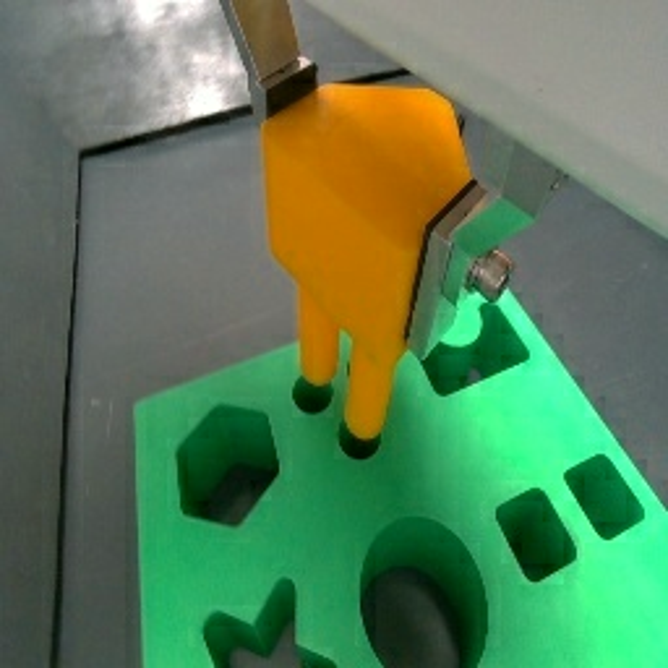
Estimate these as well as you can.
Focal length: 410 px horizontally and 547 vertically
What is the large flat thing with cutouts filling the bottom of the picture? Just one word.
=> Board
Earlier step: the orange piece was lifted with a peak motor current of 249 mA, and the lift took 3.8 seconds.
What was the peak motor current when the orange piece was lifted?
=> The peak motor current during the lift was 249 mA.
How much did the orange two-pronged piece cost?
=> Can't tell from the photo.
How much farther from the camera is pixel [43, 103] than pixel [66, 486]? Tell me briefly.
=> Roughly 175 millimetres.
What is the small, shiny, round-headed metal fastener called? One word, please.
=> Screw
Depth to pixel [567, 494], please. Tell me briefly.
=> About 189 millimetres.
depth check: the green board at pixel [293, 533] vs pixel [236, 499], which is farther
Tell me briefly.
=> Pixel [236, 499] is the more distant one.
